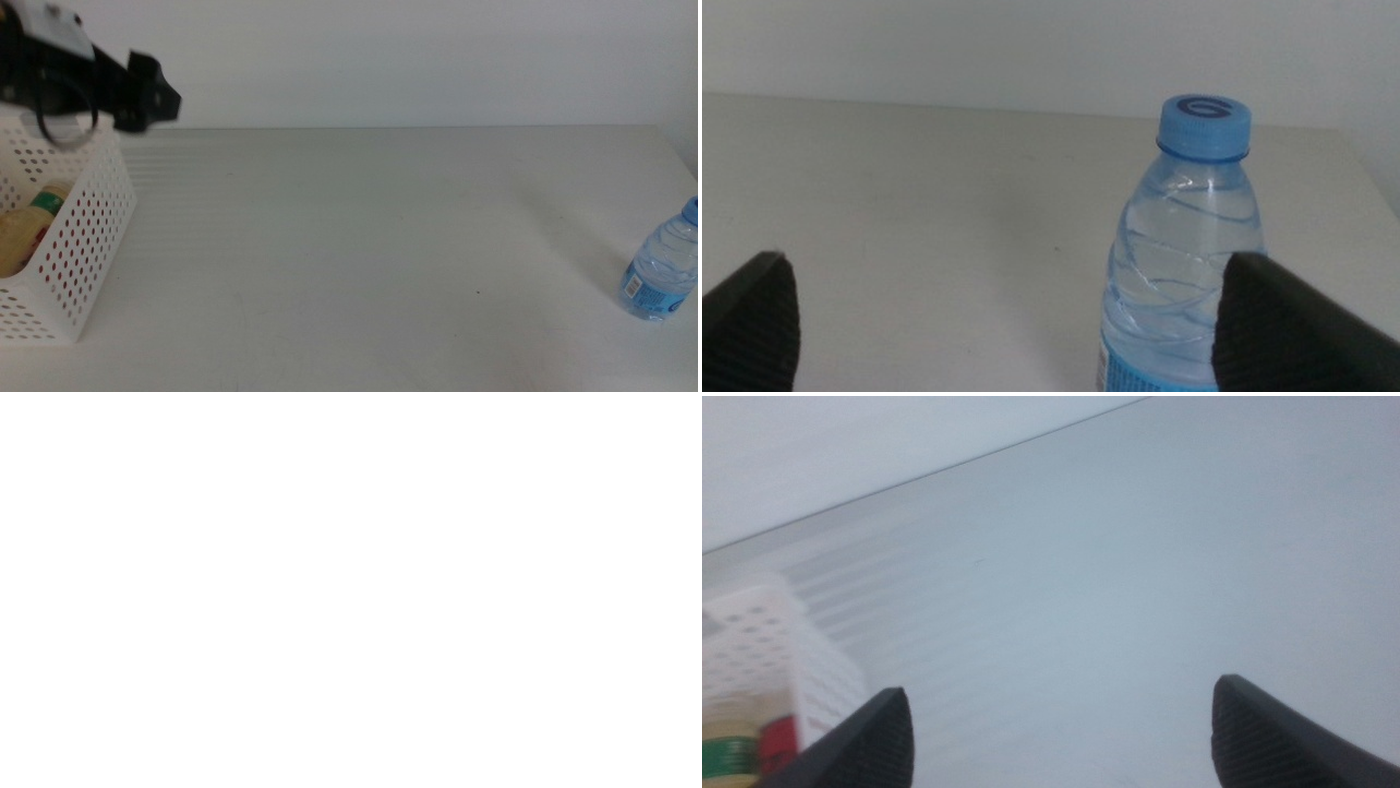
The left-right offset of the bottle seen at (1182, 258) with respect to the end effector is 0.067 m to the right.
